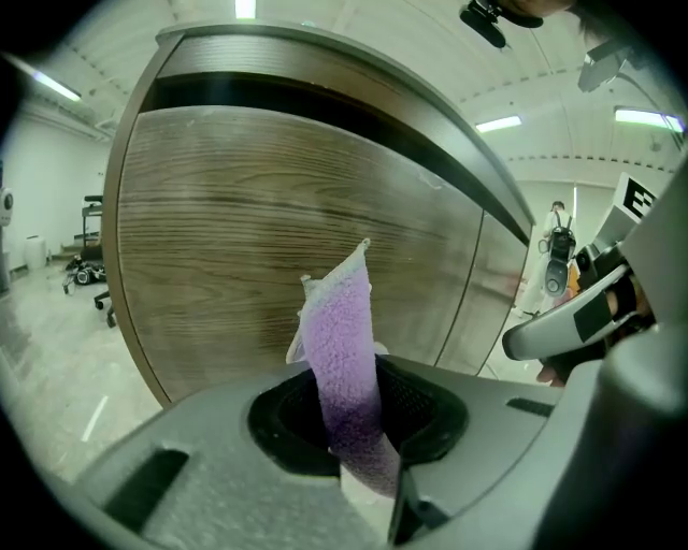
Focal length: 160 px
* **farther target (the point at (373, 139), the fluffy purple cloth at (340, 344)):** The point at (373, 139).
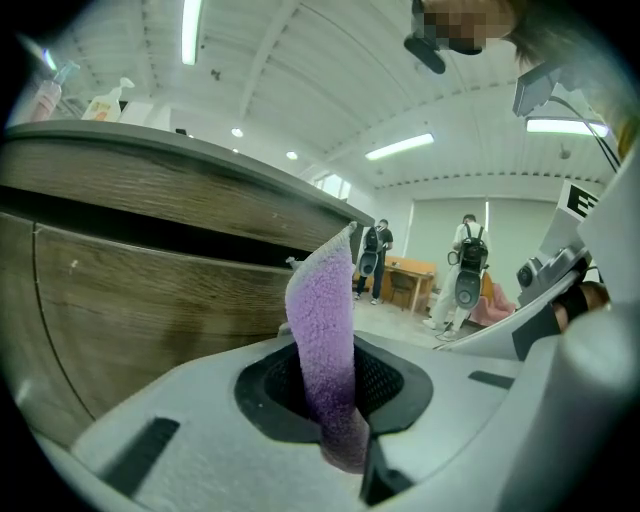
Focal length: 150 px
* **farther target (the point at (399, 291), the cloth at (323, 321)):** The point at (399, 291).
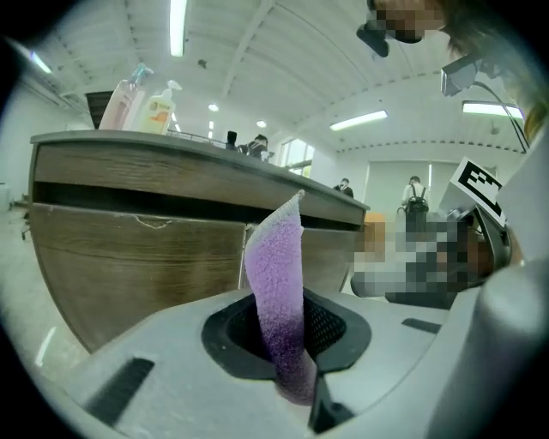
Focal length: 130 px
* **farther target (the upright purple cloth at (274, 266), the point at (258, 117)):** The point at (258, 117).
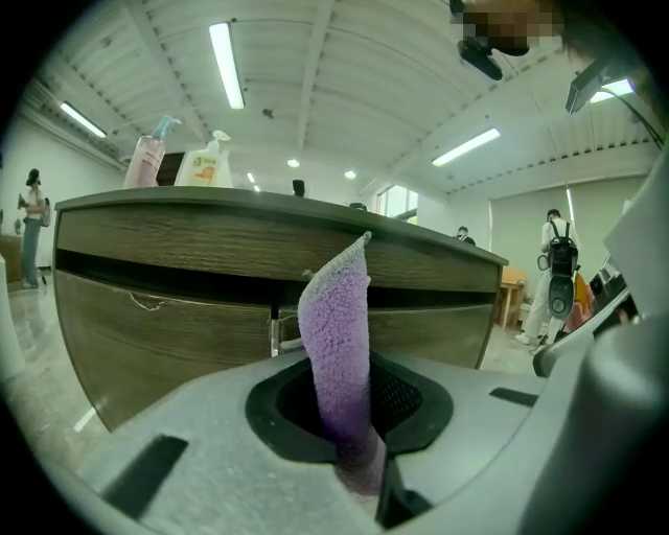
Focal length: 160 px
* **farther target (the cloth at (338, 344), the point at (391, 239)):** The point at (391, 239).
